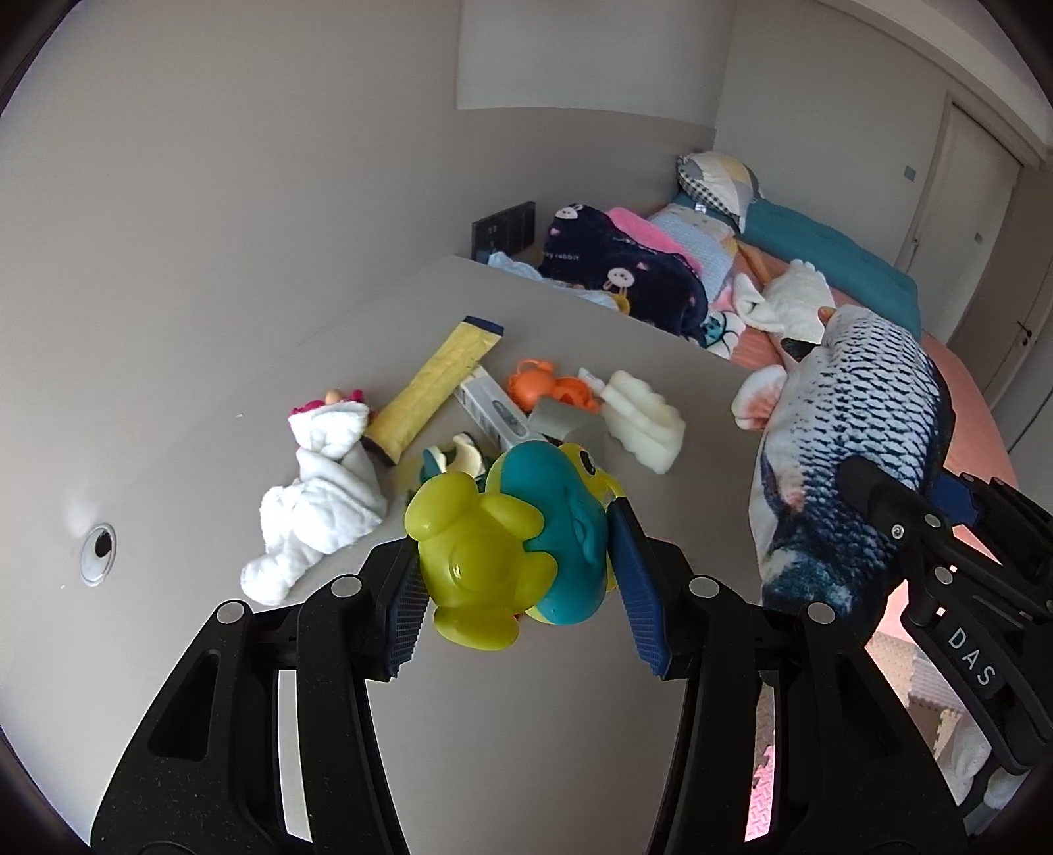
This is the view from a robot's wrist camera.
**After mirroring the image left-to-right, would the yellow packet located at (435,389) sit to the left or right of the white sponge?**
Right

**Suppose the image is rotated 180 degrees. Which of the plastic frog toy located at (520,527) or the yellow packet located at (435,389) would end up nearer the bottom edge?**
The yellow packet

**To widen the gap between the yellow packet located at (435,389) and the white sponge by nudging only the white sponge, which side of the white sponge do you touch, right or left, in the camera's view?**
Left

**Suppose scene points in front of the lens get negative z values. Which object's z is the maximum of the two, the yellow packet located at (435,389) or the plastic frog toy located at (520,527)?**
The plastic frog toy

